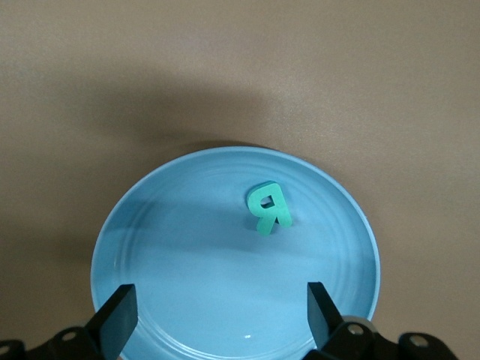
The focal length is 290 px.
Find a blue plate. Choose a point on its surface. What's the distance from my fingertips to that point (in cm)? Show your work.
Where the fingertips would meet: at (222, 286), depth ~ 16.4 cm
Blue plate: at (151, 262), depth ~ 21.1 cm
Ahead = object depth - fingertip depth = 21.1 - 16.4 = 4.7 cm
Right of the fingertips ~ -5.5 cm
Down from the fingertips ~ 0.0 cm
Total distance = sqrt(ahead**2 + right**2 + down**2) = sqrt(4.7**2 + (-5.5)**2 + 0.0**2) = 7.2 cm
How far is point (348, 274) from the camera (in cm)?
21.3
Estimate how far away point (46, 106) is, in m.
0.191
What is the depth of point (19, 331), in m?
0.226
